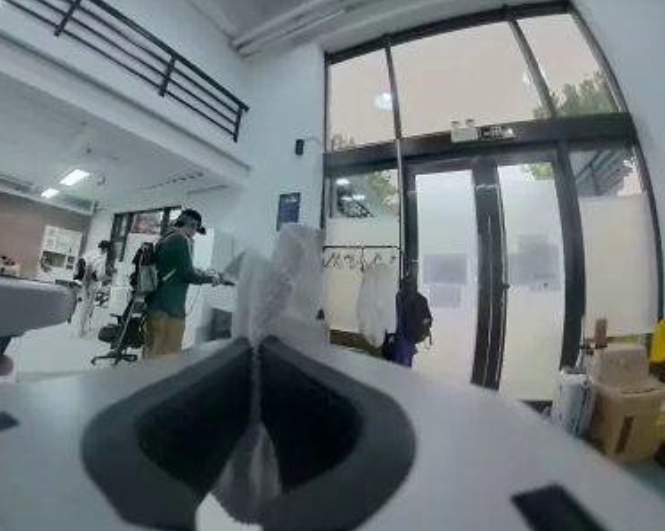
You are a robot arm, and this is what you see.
1. What's the camera's distance to point (x=236, y=89)?
Around 3.22 metres
2. Point (x=186, y=241) and point (x=378, y=344): which of them is farther from the lens?
Point (x=378, y=344)
3. depth from camera for point (x=295, y=40)
Around 3.15 metres
4. Where along the depth axis is point (x=97, y=98), counting from the camera?
Around 1.43 metres
5. Estimate how far from the lens point (x=182, y=143) is.
Around 2.37 metres
6. Straight-line distance, point (x=97, y=98) to point (x=236, y=89)?
Around 2.24 metres
